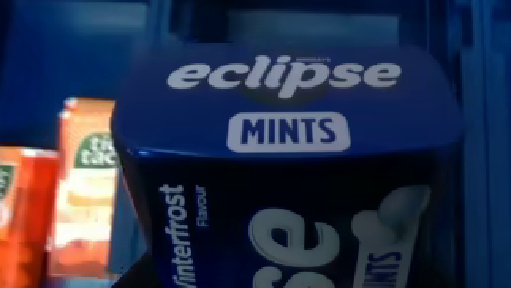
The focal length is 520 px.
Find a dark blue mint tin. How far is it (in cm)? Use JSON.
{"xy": [287, 168], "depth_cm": 5.3}
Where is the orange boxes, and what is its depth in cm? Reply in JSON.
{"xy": [32, 208], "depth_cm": 19.7}
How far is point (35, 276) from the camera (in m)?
0.199
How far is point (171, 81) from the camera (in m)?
0.062
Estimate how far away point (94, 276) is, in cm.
19.0
